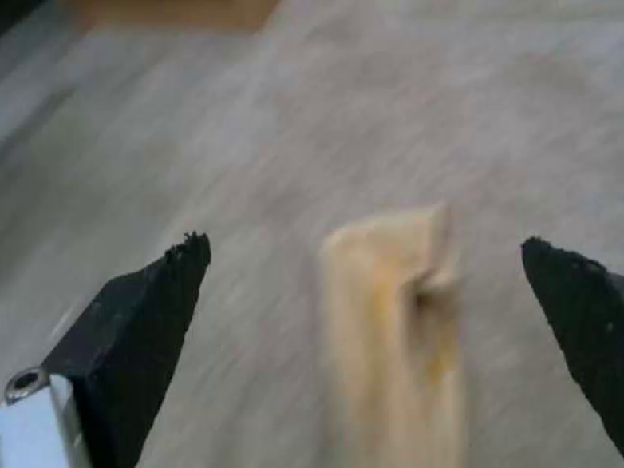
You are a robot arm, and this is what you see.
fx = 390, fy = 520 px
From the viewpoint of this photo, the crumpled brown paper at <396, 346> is 21.6 centimetres away.
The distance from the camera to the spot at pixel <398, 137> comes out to 39.1 centimetres.
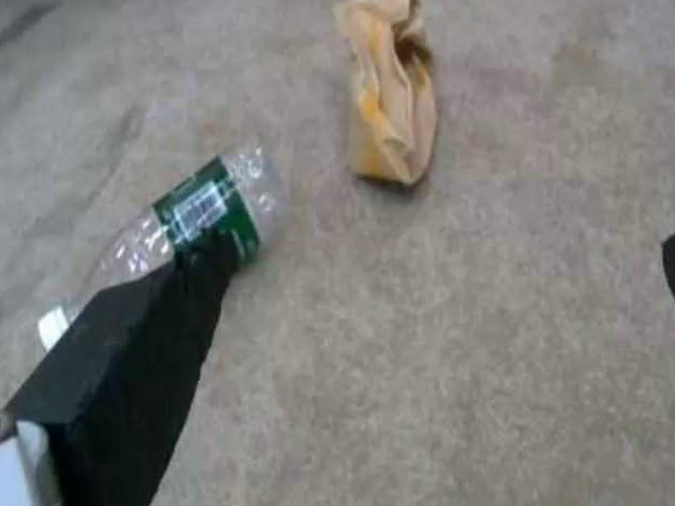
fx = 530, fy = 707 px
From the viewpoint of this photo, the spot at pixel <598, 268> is 33.1 centimetres away.
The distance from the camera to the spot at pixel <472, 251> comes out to 36.9 centimetres.
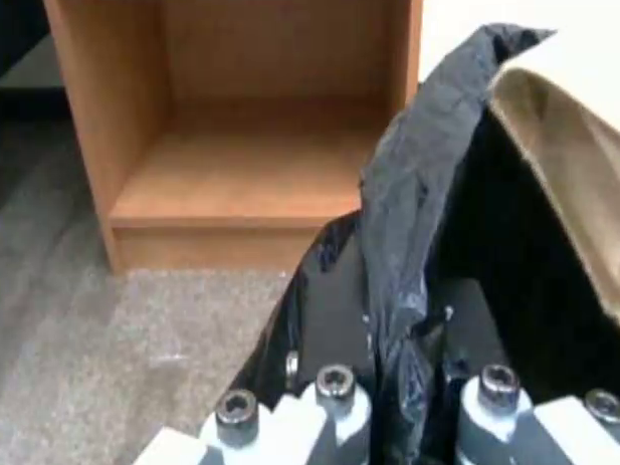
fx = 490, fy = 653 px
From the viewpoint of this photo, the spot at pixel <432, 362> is 9.5 centimetres away.
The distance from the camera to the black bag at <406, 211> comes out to 11.3 centimetres.
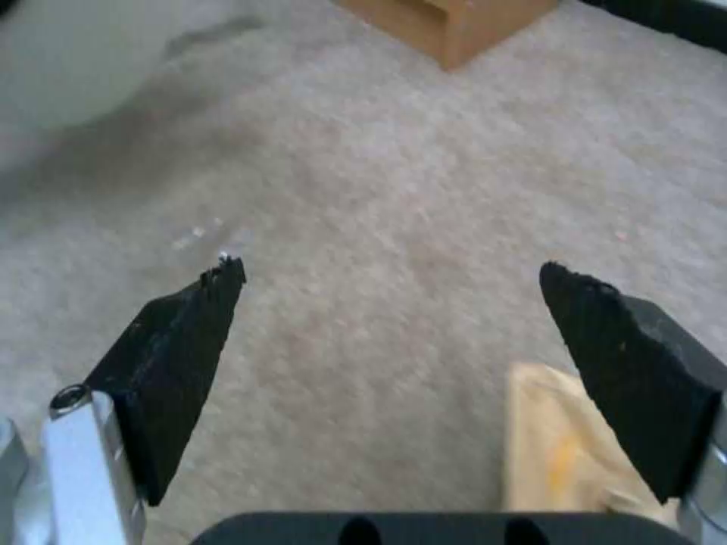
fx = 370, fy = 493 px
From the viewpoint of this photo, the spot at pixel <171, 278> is 29.4 centimetres away.
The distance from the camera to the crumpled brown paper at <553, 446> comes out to 16.9 centimetres.
